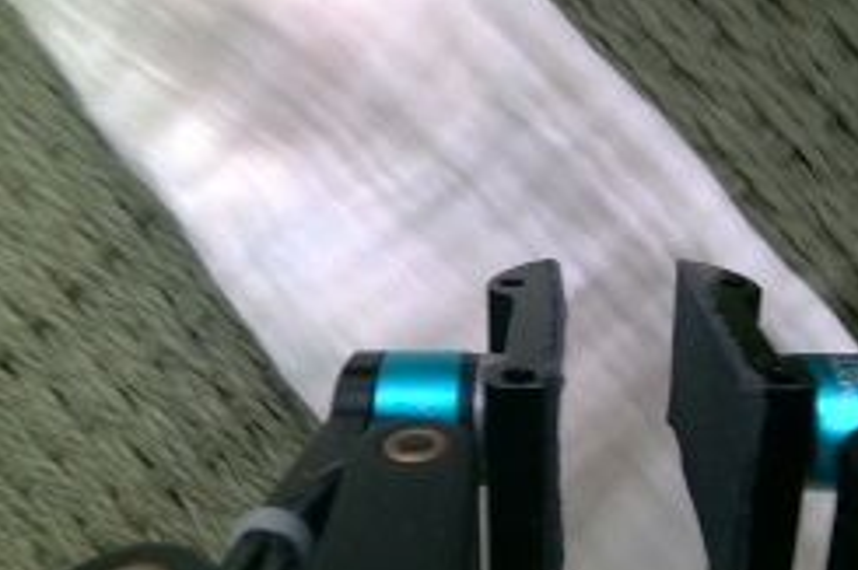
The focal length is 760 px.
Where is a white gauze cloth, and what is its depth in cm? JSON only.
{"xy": [386, 138], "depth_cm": 14.2}
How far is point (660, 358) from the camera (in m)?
0.139
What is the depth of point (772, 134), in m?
0.137
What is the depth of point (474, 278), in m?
0.142
